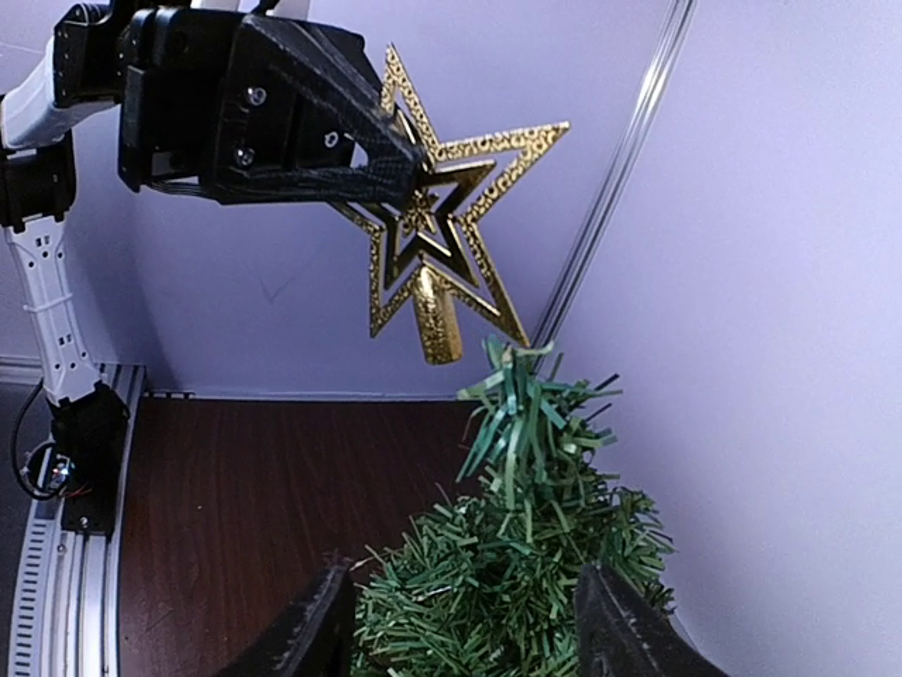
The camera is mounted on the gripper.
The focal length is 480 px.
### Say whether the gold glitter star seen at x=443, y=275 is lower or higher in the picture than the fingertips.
Higher.

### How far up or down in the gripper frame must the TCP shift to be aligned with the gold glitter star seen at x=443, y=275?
4.9 cm up.

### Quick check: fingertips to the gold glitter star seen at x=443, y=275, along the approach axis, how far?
Roughly 6.7 cm.

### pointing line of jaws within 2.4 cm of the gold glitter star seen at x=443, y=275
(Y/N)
N

